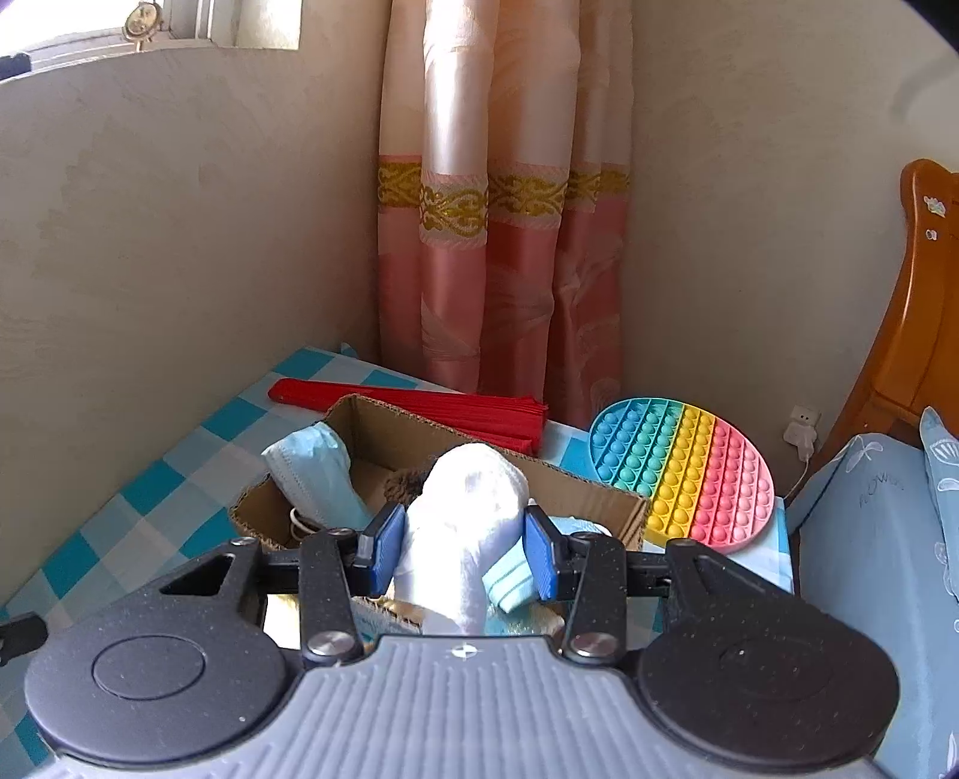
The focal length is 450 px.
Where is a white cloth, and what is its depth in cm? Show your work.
Position in the image: (464, 520)
Edges: (407, 512), (505, 552)
Apparent size = sqrt((505 - 407)**2 + (552 - 512)**2) = 106 px
Real size ~ 3.2 cm
Depth = focal length * real size / apparent size = 450 * 3.2 / 106 = 13.6 cm
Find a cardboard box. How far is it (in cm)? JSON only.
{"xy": [384, 439], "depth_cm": 33.7}
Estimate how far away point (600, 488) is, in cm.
27.3
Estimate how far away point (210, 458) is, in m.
0.364
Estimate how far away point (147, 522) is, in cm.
29.5
